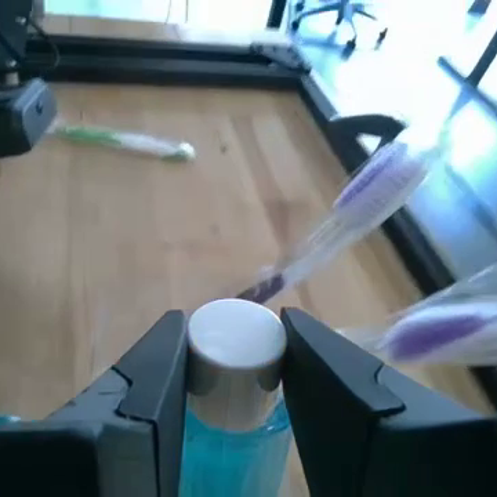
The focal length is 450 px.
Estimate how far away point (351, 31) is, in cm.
307.0
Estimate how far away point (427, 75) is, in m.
2.801
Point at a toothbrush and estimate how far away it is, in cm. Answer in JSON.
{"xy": [394, 173], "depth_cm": 14.9}
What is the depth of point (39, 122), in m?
0.227
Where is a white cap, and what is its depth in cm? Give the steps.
Location: (234, 329)
Edges: (236, 298), (236, 430)
Span in the image = 430 − 298 = 132 px
True span ≈ 2.9 cm
Depth = focal length × true span / span in the image = 450 × 2.9 / 132 = 9.9 cm
